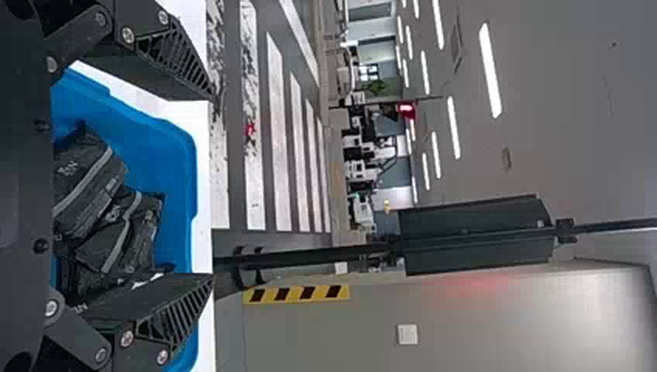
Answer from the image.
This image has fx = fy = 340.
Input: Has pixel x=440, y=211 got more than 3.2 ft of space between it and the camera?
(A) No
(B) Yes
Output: B
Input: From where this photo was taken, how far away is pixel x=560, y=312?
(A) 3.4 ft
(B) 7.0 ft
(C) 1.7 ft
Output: B
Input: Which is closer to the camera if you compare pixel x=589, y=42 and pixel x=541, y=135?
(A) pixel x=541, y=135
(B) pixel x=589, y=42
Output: B
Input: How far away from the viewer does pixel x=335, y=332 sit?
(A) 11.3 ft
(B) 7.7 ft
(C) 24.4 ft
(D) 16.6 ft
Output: B
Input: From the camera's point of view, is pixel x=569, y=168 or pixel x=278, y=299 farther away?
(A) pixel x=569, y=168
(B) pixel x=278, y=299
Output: A
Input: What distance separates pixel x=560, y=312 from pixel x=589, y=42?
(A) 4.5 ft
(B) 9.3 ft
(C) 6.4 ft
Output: C
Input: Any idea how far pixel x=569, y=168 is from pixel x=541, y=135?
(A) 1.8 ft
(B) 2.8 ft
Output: A
